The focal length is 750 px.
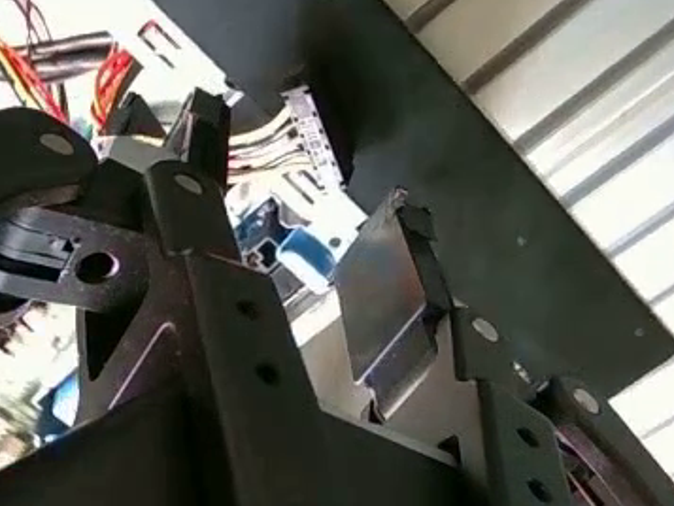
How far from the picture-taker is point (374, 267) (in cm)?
14.9

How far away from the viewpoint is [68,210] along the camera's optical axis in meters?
0.100

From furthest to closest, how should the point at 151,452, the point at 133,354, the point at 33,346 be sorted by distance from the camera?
the point at 33,346 → the point at 133,354 → the point at 151,452

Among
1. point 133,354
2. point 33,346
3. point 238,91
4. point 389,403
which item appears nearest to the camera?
point 133,354

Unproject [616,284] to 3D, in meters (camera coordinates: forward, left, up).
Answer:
(0.196, -0.070, -0.008)

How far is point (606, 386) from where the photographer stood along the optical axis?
212 millimetres

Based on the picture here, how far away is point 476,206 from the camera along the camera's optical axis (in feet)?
0.599

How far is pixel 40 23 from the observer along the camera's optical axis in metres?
0.308

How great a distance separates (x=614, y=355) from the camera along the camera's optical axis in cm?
20.7

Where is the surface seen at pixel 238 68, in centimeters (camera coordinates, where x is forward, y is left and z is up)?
(16.2, 2.2, 4.0)

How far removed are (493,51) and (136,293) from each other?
0.271 meters

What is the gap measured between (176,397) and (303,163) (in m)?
0.103

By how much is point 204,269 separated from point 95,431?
0.026 metres

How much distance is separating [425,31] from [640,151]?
122mm

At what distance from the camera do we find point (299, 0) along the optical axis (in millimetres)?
156

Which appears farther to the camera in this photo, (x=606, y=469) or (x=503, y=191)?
(x=503, y=191)

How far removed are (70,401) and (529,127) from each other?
0.244m

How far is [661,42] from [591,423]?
10.92 inches

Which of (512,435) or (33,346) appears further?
(33,346)

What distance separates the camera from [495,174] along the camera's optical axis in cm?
17.9

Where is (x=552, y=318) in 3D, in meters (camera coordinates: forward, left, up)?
(0.200, -0.055, -0.017)

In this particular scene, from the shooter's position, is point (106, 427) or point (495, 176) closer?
point (106, 427)

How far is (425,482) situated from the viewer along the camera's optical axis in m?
0.090
